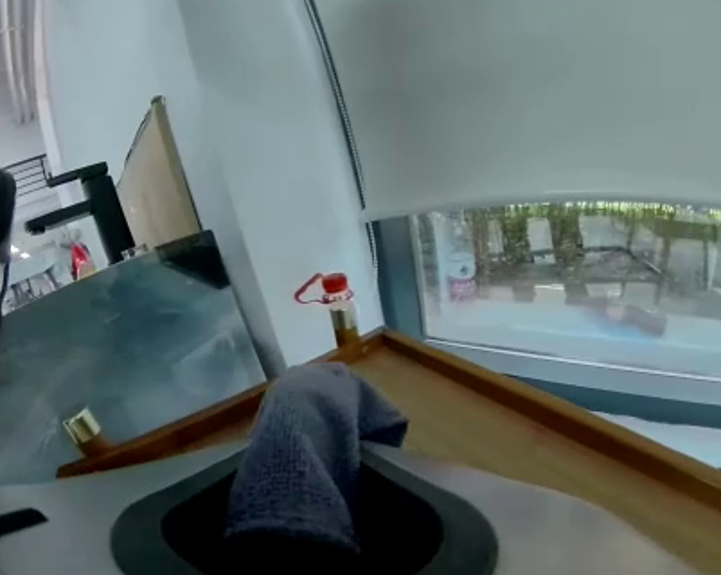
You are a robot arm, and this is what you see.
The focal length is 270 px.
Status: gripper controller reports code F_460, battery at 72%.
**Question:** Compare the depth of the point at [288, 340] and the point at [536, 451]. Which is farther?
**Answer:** the point at [288, 340]

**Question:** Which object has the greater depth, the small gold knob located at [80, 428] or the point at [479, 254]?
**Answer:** the point at [479, 254]

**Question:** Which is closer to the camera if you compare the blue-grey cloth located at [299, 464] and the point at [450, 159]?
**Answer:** the blue-grey cloth located at [299, 464]

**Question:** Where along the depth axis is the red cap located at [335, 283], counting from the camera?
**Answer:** 34 cm

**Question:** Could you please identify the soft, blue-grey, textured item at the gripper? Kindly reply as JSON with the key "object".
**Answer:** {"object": "cloth"}

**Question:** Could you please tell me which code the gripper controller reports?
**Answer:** Code F_460

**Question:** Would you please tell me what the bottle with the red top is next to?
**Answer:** The bottle is next to the corner of the wooden surface with raised edges.

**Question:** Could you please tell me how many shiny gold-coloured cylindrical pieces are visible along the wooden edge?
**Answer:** Two gold-coloured pieces

